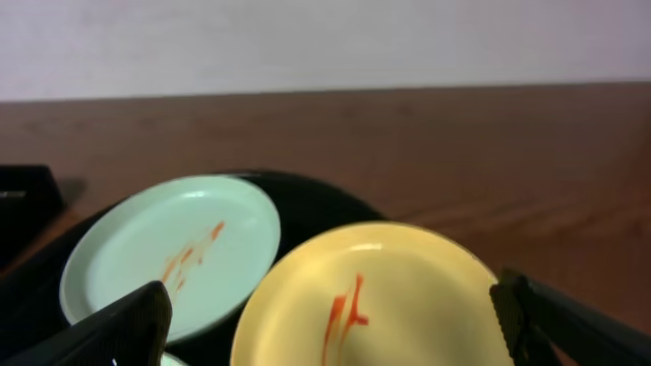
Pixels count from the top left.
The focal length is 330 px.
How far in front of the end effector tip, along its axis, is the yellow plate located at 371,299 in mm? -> Close to 127 mm.
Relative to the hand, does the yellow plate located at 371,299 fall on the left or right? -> Right, I think.
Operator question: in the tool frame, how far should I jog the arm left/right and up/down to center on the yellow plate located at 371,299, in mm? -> You'd move 38 mm right and 122 mm down.
